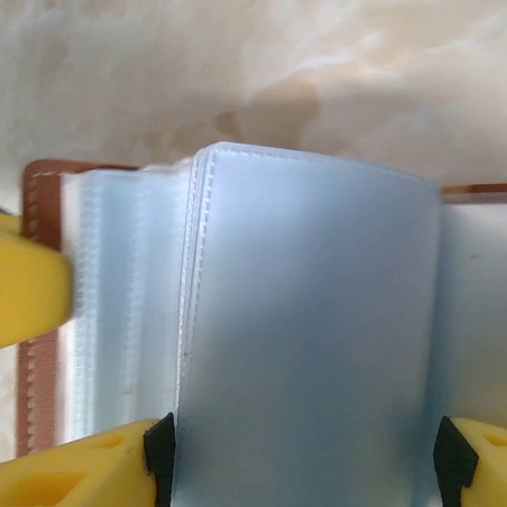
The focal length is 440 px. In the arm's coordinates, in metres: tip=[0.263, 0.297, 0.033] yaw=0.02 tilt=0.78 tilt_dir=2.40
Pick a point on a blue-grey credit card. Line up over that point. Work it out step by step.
Blue-grey credit card: at (310, 337)
Spot straight below the gripper: (306, 440)
Offset right in the image ≈ 0.004 m
Offset up in the image ≈ 0.023 m
Image right, in the arm's axes = (cos(yaw), sin(yaw)) = (cos(0.02), sin(0.02)) = (1.000, 0.020)
Image up, in the arm's axes = (-sin(yaw), cos(yaw)) = (-0.020, 1.000)
Move = offset right * image right + offset up * image up = 0.004 * (1.000, 0.020) + 0.023 * (-0.020, 1.000) = (0.004, 0.023) m
Goal = tip + move = (0.263, 0.297) + (0.004, 0.023) = (0.267, 0.320) m
Length of the move = sqrt(0.004^2 + 0.023^2) = 0.023 m
Lined up before the move (within 0.02 m)? 0.023 >= 0.02, so no
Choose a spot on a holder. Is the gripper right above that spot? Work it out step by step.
Holder: at (40, 202)
Spot straight below the gripper: (306, 440)
Offset right in the image ≈ -0.047 m
Offset up in the image ≈ 0.052 m
Image right, in the arm's axes = (cos(yaw), sin(yaw)) = (cos(0.02), sin(0.02)) = (1.000, 0.020)
Image up, in the arm's axes = (-sin(yaw), cos(yaw)) = (-0.020, 1.000)
Move = offset right * image right + offset up * image up = -0.047 * (1.000, 0.020) + 0.052 * (-0.020, 1.000) = (-0.048, 0.051) m
Goal = tip + move = (0.263, 0.297) + (-0.048, 0.051) = (0.215, 0.348) m
Length of the move = sqrt((-0.048)^2 + 0.051^2) = 0.070 m
Lined up (within 0.02 m)? 0.070 >= 0.02, so no
